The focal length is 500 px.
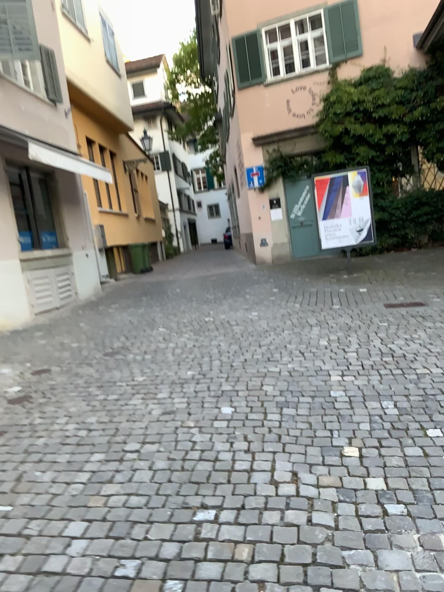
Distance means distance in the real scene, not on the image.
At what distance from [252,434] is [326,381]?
1.04 m

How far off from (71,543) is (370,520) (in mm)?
1279

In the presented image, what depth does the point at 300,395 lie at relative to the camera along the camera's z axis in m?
3.59

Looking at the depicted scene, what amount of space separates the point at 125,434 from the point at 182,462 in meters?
0.58

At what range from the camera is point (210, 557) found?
75.8 inches

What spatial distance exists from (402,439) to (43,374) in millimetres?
3273

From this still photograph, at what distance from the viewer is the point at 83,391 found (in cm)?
412

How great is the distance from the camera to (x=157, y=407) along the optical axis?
3.58 m

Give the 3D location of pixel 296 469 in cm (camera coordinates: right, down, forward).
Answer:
(39, 94, 258)

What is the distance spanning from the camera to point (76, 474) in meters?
2.70

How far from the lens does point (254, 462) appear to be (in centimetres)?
268

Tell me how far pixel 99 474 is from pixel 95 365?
7.12ft

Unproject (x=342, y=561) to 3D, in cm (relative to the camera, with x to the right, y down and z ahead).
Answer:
(46, 102, 186)

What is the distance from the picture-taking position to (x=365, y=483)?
7.96 ft

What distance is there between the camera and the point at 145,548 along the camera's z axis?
2031 millimetres

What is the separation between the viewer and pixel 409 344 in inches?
180

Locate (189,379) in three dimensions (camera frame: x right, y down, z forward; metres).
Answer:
(-0.26, 0.75, 4.14)
